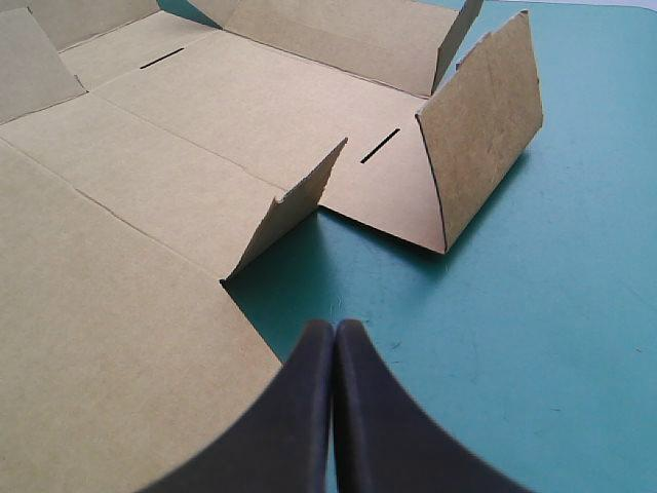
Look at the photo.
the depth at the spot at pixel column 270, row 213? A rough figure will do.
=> About 11 inches.
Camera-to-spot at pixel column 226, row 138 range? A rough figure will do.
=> About 17 inches.
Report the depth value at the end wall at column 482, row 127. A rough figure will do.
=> About 14 inches.
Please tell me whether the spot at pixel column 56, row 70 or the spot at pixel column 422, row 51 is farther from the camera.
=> The spot at pixel column 422, row 51.
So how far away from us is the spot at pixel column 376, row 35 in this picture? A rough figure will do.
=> About 23 inches.
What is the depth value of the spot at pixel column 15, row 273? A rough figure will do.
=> About 13 inches.
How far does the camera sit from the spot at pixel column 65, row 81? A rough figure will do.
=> About 19 inches.
